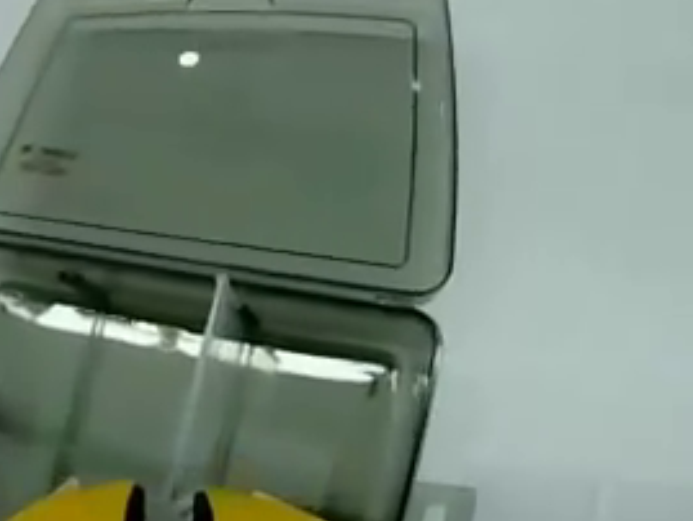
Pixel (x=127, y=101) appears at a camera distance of 17.1 centimeters.
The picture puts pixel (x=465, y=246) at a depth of 18.0 centimeters.
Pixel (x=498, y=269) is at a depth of 17.8 centimeters.
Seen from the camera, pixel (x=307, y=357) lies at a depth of 16.7 centimeters.
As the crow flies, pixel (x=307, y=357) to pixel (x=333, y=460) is 3.3 centimeters.
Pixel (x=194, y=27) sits 18.3 centimeters from the camera.
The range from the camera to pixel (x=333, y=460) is 15.8 centimeters.
